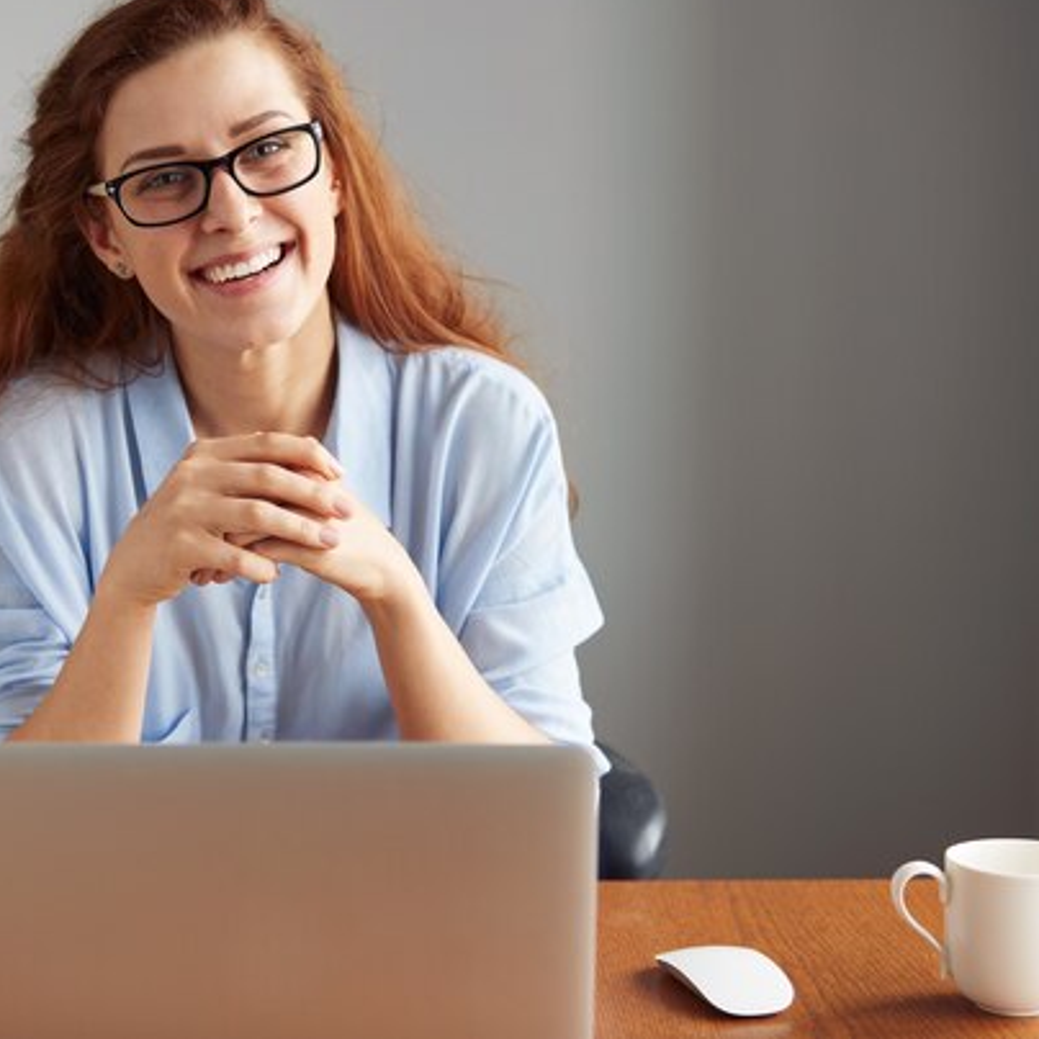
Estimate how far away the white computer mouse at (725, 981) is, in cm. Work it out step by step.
Edges: (657, 963), (784, 971)
Real span ~ 8.0 cm
Span in the image = sqrt((784 - 657)**2 + (971 - 963)**2) = 127 px
Focal length ~ 2140 px
Distance = focal length * real span / span in the image = 2140 * 8.0 / 127 = 134.8 cm
